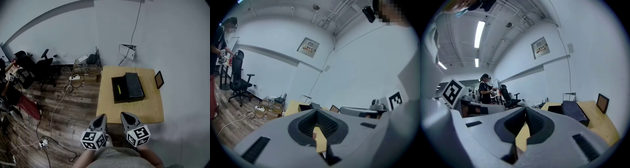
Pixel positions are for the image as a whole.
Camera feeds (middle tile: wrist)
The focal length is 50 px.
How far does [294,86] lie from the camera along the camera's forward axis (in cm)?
116.7

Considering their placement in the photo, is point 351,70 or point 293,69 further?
point 293,69

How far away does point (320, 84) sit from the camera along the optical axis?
1298 mm

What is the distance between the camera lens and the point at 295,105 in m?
0.516

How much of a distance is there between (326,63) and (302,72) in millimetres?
659

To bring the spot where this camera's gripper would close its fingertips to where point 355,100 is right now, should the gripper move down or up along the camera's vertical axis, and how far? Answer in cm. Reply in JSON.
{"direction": "down", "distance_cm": 13.4}

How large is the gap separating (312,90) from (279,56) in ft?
4.219

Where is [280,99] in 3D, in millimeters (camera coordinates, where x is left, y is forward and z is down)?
(802, 978, 361)

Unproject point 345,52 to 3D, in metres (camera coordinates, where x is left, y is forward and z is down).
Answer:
(-0.626, 0.829, -0.665)

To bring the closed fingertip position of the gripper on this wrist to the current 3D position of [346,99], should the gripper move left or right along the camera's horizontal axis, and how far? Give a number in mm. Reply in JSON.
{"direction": "right", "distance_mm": 388}

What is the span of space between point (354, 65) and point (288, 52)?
1.403 meters

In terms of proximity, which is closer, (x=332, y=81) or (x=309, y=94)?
(x=332, y=81)

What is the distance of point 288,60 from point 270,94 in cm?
101.8

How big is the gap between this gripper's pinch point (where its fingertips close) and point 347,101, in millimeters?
609

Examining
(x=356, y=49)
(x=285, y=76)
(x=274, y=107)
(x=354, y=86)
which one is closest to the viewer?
(x=354, y=86)

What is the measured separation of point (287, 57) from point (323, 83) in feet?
3.921

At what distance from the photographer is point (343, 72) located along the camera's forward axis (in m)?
0.754

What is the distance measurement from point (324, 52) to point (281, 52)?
3.775 feet

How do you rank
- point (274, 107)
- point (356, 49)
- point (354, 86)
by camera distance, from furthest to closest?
point (274, 107)
point (356, 49)
point (354, 86)

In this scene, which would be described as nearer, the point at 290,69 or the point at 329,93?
the point at 329,93

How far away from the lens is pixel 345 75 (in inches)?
27.57

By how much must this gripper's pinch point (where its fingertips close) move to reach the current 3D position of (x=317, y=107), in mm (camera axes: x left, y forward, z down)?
(-21, 397, 202)

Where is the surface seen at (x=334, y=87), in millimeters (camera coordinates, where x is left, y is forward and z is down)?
(-333, 848, 56)

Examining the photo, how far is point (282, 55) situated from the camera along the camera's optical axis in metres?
1.088

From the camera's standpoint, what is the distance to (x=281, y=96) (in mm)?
1151

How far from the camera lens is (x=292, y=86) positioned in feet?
3.786

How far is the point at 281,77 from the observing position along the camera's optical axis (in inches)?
44.31
